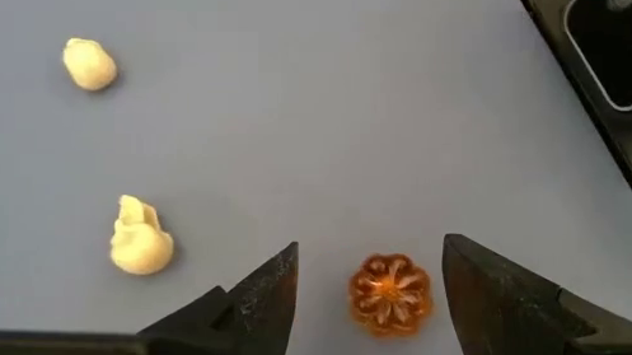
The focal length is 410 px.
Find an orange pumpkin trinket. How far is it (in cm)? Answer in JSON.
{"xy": [388, 289], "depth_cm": 11.0}
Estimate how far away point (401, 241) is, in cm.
12.5
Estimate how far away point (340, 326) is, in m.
0.12
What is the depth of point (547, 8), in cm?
15.5
